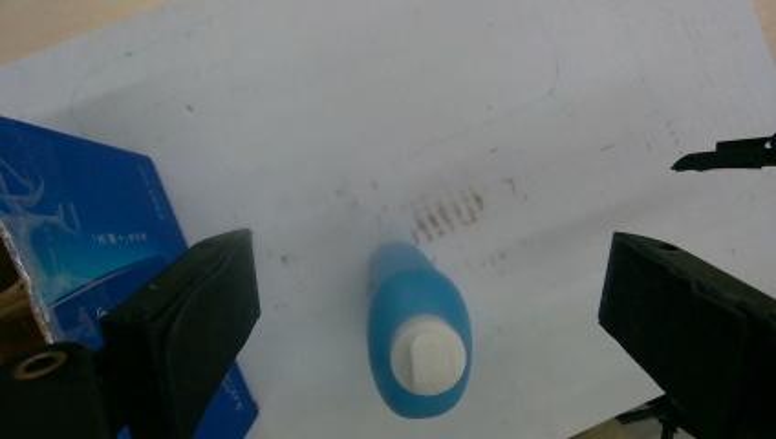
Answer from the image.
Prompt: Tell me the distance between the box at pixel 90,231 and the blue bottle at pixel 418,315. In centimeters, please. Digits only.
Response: 20.1

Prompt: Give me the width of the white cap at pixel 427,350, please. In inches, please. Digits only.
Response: 1.2

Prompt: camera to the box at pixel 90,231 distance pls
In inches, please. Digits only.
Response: 9.2

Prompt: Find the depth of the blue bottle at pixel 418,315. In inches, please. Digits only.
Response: 7.1

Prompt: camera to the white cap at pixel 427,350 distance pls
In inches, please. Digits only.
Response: 6.7

